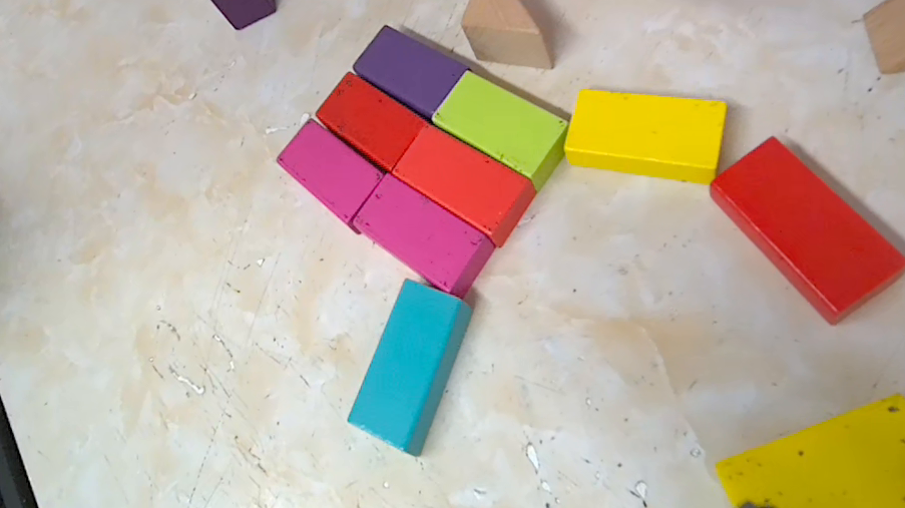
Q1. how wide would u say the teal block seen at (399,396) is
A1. 1.2 inches, roughly.

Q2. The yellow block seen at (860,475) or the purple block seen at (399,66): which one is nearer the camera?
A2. That would be the yellow block.

